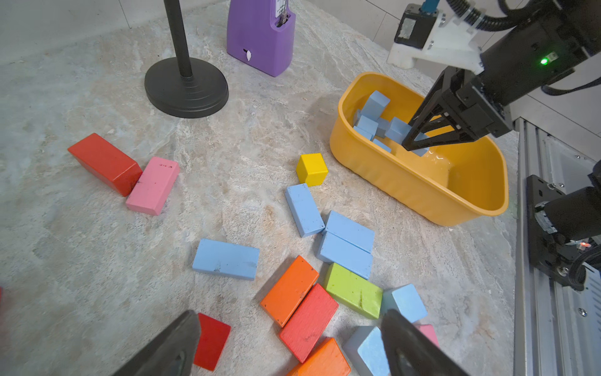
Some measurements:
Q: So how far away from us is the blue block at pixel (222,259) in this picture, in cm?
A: Roughly 19.9 cm.
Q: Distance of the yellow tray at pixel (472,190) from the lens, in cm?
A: Roughly 30.1 cm.
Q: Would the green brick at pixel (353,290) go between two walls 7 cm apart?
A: Yes.
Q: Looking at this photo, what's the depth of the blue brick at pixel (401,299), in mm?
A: Roughly 204 mm.
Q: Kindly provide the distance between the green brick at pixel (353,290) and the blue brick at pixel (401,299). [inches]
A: Roughly 1.8 in.
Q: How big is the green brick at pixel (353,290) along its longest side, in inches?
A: Roughly 2.4 in.
